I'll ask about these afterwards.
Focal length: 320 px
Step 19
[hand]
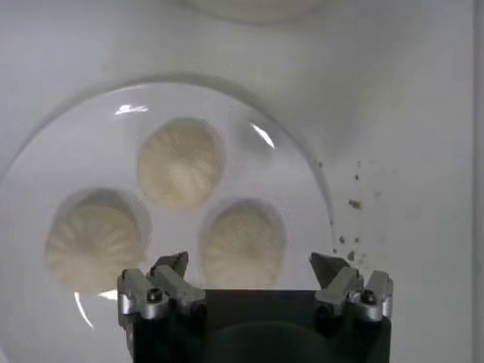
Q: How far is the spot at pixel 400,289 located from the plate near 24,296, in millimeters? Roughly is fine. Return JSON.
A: {"estimate_mm": 379}
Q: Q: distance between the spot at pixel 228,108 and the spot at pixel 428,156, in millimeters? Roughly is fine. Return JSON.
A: {"estimate_mm": 238}
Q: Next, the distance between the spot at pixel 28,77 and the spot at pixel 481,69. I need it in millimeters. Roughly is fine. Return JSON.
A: {"estimate_mm": 505}
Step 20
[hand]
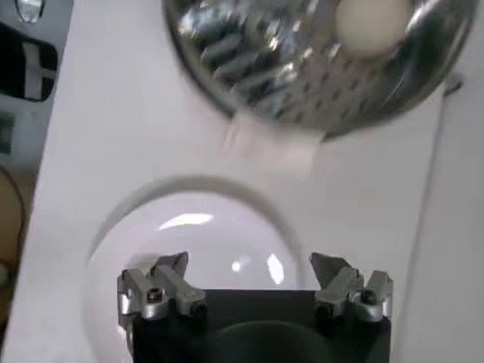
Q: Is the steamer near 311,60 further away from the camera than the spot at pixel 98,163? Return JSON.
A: {"estimate": false}
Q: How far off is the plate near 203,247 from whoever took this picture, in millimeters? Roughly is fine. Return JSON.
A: {"estimate_mm": 482}
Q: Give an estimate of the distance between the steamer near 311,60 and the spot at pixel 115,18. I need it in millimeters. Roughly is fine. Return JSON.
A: {"estimate_mm": 295}
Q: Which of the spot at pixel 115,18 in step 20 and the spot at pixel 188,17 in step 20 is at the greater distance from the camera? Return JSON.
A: {"estimate": "spot at pixel 115,18 in step 20"}
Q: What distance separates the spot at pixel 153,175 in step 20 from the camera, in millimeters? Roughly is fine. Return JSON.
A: {"estimate_mm": 472}
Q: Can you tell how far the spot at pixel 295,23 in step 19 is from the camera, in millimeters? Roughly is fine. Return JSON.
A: {"estimate_mm": 360}
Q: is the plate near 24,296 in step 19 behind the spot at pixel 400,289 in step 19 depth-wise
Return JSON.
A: {"estimate": false}
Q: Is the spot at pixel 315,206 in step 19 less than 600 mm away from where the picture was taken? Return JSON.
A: {"estimate": true}
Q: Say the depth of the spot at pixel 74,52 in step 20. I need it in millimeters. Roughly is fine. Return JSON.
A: {"estimate_mm": 457}
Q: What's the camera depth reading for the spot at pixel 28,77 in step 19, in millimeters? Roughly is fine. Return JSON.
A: {"estimate_mm": 310}
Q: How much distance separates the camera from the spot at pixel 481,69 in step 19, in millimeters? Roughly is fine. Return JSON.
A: {"estimate_mm": 391}
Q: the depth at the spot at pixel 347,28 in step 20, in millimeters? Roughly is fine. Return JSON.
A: {"estimate_mm": 348}
